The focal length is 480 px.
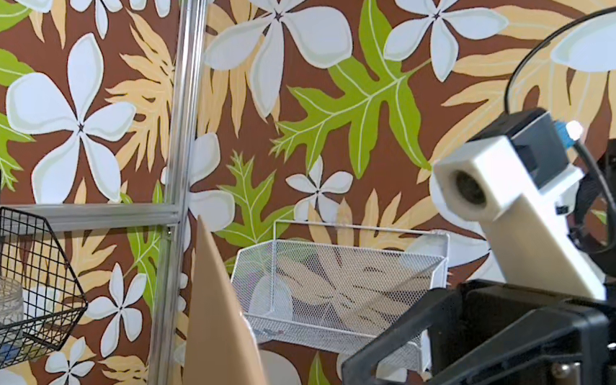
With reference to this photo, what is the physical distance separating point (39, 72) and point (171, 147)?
0.934 feet

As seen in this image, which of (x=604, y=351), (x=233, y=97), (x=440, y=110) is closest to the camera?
(x=604, y=351)

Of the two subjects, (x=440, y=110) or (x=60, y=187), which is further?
(x=440, y=110)

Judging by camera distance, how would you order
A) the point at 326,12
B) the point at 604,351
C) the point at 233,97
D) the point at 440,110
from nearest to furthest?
the point at 604,351, the point at 440,110, the point at 326,12, the point at 233,97

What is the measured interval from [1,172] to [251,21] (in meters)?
0.441

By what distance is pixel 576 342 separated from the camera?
223 millimetres

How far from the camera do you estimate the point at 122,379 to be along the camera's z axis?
75.0cm

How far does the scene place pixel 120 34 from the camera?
679 mm

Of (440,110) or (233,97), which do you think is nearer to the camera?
(440,110)

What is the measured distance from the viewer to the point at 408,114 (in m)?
0.699

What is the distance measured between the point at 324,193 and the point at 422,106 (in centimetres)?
17.0

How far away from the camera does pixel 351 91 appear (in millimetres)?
730

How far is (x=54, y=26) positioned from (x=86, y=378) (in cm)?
46.6

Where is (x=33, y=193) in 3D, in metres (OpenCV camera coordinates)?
(-0.340, -0.001, 0.553)

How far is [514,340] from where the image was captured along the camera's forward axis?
0.223 metres

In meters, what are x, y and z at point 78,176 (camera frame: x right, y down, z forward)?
(-0.314, -0.021, 0.622)

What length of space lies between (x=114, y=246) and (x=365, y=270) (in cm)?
38.0

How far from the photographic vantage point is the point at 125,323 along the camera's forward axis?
74.8cm

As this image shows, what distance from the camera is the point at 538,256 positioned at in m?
0.260

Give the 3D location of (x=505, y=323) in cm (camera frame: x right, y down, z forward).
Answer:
(9.7, 6.4, 26.0)

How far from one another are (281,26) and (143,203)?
0.333 m

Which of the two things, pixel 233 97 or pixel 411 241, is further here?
pixel 233 97

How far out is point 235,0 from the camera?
806 millimetres
